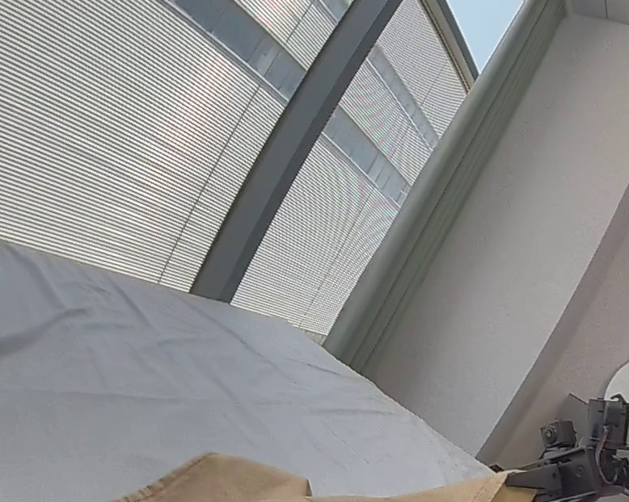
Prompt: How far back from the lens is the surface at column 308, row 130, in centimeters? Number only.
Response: 154.2

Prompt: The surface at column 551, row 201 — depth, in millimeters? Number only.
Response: 2076

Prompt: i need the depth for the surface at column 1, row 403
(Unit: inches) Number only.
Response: 15.2

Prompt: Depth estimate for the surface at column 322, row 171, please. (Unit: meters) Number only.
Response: 1.745

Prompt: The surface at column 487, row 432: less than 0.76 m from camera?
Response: no

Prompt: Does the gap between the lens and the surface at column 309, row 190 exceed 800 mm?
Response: yes

